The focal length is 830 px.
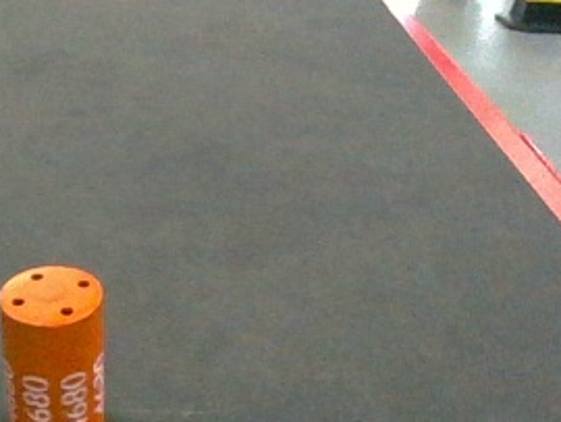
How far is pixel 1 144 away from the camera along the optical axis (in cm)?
67.1

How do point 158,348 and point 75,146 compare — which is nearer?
point 158,348

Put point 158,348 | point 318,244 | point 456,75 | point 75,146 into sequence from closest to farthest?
point 158,348 → point 318,244 → point 75,146 → point 456,75

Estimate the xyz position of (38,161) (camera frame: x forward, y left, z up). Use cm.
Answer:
(64.8, 19.4, 4.0)

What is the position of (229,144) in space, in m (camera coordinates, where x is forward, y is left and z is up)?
(0.716, 0.045, 0.057)

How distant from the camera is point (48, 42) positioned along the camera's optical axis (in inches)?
36.43

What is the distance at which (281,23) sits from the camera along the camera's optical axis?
3.469ft

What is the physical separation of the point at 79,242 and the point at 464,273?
249mm

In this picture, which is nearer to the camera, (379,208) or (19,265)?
(19,265)

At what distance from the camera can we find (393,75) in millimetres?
920

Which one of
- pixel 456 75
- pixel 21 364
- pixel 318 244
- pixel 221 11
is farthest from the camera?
pixel 221 11

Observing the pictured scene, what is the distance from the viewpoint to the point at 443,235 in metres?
0.602

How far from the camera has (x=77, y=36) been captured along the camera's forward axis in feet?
3.140

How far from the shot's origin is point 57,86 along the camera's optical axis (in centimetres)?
80.6

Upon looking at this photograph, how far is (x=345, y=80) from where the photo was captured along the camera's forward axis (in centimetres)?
89.5

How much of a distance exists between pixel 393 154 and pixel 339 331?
0.919ft

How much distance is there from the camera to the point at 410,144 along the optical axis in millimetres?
751

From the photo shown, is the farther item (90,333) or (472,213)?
(472,213)

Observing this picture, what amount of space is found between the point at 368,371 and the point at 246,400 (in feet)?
0.235

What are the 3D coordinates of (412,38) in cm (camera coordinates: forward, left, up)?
(103.7, -15.4, 20.7)

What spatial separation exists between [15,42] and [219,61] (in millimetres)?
234

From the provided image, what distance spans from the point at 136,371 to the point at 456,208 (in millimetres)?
308

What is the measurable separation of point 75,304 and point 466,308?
0.262m
